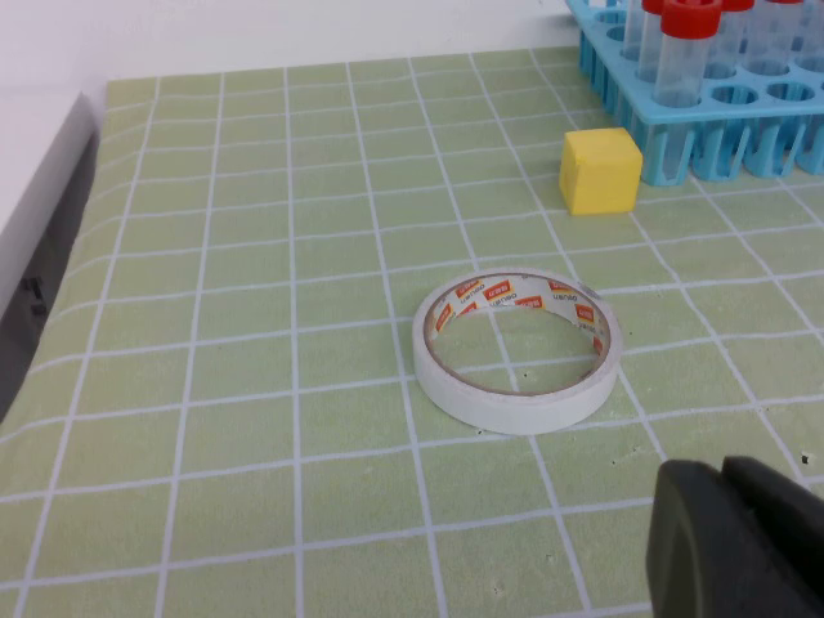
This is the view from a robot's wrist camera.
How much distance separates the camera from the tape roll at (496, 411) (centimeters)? Approximately 33.1 cm.
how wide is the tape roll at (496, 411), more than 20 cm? No.
